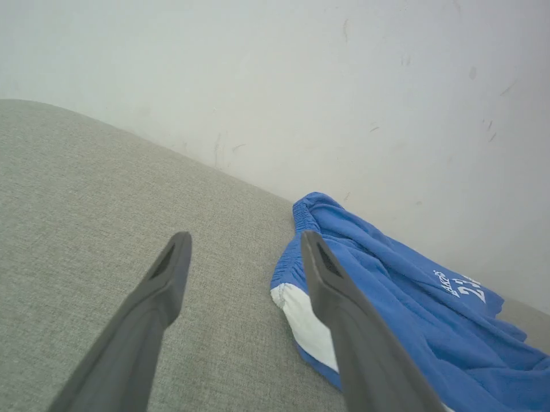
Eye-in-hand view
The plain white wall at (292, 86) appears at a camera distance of forty-five centimetres.
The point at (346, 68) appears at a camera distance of forty-three centimetres.
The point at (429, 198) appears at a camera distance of fifty-three centimetres.
